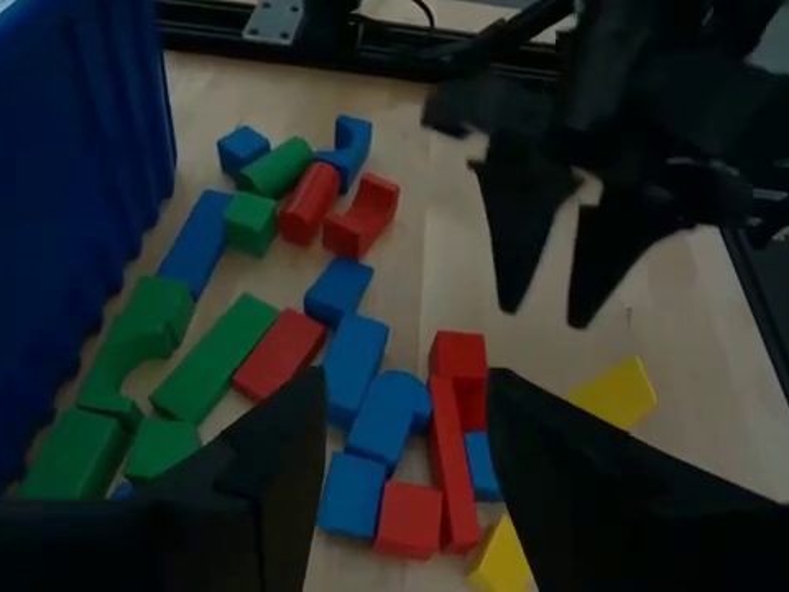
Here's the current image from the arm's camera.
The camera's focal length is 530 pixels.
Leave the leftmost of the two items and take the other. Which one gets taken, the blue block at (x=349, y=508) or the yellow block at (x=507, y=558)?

The yellow block.

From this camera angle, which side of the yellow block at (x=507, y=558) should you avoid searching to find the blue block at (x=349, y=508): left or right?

Right.

